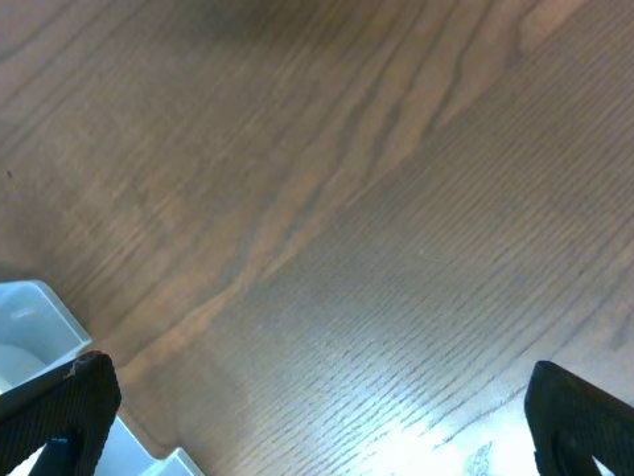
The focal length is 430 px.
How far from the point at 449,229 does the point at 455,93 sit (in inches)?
3.37

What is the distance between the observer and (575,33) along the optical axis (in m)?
0.255

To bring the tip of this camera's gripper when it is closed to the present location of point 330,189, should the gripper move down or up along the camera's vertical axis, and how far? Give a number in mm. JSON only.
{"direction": "up", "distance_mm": 66}

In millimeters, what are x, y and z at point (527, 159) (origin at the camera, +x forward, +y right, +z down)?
(266, 131, -49)

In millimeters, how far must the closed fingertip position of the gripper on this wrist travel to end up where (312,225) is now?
198

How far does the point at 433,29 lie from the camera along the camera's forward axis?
266mm

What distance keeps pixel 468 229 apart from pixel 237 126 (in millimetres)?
167

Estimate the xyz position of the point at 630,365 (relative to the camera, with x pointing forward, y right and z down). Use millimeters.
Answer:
(269, 199, 81)

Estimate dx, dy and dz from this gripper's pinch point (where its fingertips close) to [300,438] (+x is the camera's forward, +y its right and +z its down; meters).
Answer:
(0.209, -0.011, 0.108)

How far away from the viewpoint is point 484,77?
26.4cm

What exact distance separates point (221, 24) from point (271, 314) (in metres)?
0.198

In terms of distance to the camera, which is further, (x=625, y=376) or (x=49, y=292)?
(x=49, y=292)

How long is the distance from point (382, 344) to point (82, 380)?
0.226 meters

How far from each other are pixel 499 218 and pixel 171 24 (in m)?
0.253

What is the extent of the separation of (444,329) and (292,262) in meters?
0.110

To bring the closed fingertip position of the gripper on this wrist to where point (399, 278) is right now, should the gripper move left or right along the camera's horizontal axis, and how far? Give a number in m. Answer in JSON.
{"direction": "right", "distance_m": 0.055}

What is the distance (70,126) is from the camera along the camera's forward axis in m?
0.304

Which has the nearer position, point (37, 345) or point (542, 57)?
point (542, 57)

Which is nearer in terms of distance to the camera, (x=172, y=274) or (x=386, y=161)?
(x=386, y=161)

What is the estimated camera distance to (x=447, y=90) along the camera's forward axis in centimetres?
26.8

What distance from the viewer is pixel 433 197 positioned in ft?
0.903

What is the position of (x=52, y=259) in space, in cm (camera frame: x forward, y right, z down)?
(31.6, -19.7, 1.6)

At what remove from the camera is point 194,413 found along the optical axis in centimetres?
31.3

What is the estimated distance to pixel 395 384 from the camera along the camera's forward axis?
29.1cm

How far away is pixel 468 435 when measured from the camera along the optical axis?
287 mm
